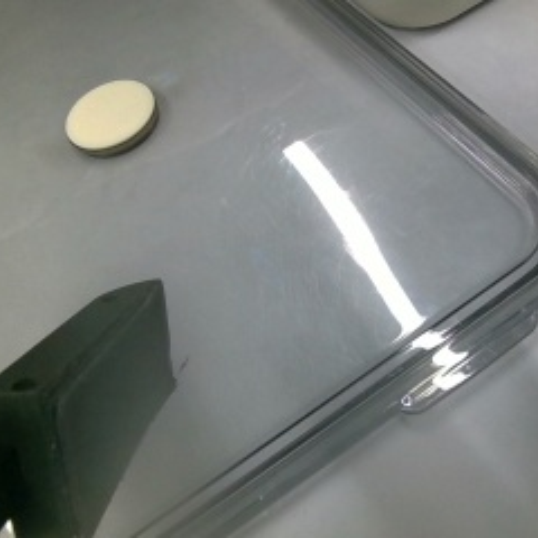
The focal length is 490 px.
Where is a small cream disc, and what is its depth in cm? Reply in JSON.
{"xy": [110, 117], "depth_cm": 18.1}
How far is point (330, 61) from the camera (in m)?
0.186
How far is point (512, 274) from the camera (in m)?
0.132
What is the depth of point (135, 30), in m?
0.215
